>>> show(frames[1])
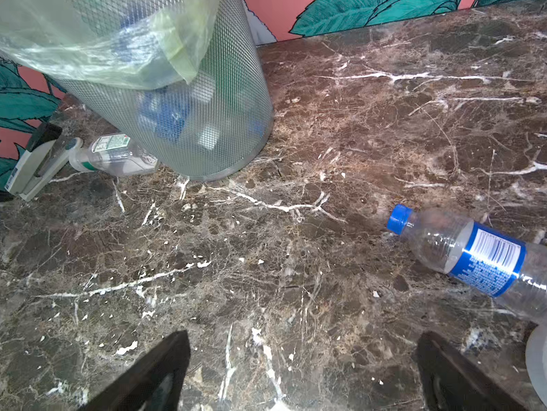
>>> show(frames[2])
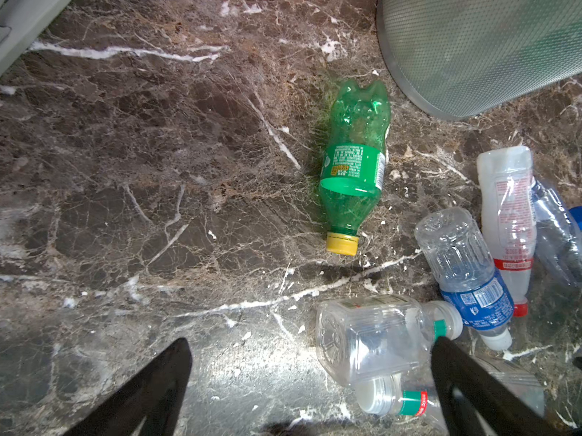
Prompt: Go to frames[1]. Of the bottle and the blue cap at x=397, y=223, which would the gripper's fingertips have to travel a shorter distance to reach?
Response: The blue cap.

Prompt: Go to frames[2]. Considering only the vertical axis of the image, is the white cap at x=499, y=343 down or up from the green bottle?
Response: Down.

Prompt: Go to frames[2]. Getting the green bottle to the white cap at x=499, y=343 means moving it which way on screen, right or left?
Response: Right.

